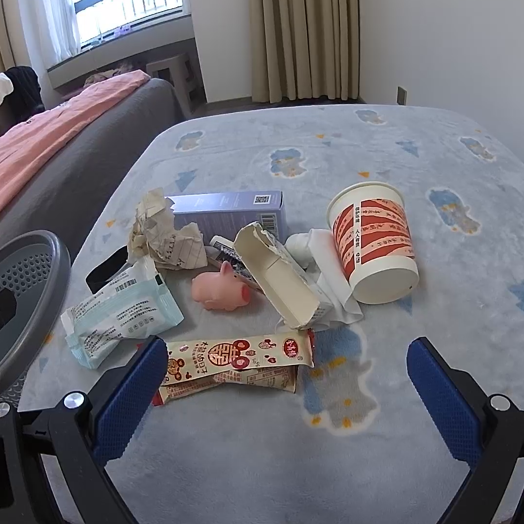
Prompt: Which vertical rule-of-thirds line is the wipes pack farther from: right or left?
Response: right

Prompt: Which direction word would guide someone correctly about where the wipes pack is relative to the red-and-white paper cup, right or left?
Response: left

